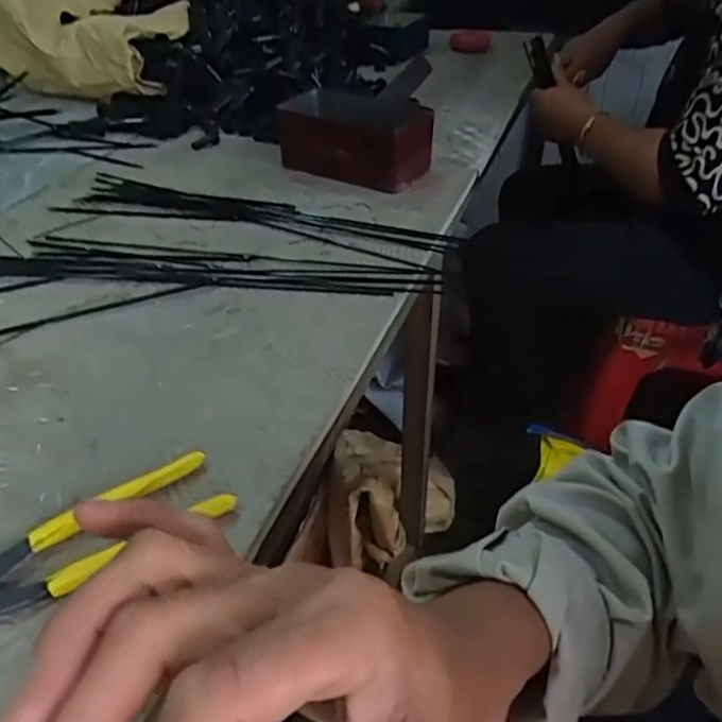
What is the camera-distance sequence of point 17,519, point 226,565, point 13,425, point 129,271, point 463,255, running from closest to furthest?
1. point 226,565
2. point 17,519
3. point 13,425
4. point 129,271
5. point 463,255

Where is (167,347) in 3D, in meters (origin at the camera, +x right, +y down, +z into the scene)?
(-0.157, -0.011, 0.520)

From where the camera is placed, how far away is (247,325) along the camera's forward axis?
1.773 feet

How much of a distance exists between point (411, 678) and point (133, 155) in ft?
2.876

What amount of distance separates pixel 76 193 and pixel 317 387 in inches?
19.05

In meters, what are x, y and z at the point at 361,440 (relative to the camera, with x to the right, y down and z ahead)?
(0.001, 0.171, 1.383)

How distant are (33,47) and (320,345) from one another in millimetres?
906

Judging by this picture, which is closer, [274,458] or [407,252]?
[274,458]

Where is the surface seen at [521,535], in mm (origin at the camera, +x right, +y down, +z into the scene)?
(71, 77, 284)

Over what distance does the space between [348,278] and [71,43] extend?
0.785 meters

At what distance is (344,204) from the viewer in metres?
0.731

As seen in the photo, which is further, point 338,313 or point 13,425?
point 338,313

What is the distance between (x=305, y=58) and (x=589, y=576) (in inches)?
42.39

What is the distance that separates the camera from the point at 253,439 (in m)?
0.432

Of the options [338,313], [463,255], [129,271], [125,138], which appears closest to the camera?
[338,313]

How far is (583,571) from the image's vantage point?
27.1 centimetres

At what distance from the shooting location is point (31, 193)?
78.7cm

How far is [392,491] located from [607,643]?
841 millimetres

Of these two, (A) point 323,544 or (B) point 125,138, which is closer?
(B) point 125,138

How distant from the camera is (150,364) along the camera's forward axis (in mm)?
504

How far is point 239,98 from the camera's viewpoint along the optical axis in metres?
0.973

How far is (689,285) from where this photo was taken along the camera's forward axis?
3.335 ft

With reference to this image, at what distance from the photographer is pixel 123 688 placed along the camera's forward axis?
136 millimetres
